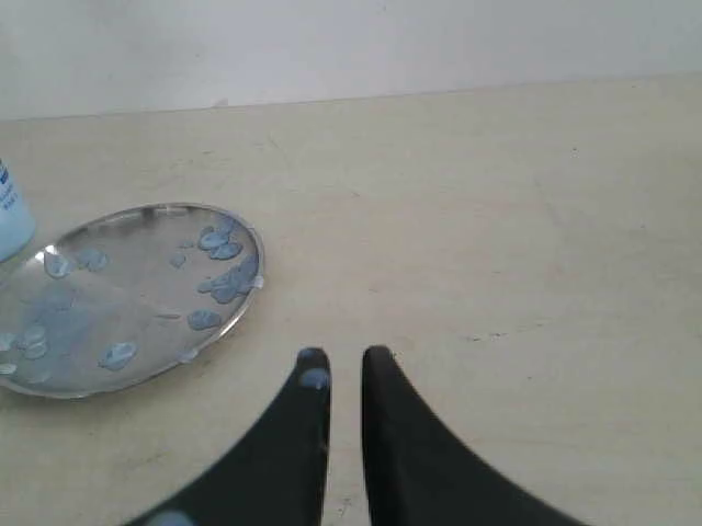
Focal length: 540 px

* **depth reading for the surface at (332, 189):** 50 centimetres.
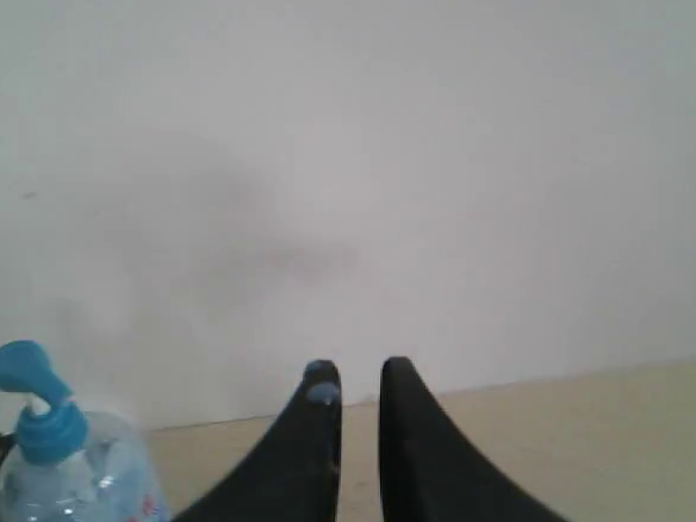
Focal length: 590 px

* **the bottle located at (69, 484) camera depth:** 32 centimetres.
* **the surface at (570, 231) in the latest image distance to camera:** 52 centimetres.
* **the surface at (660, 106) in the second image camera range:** 46 centimetres.
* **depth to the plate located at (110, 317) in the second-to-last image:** 38 centimetres.
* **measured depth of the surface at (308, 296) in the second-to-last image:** 38 centimetres.
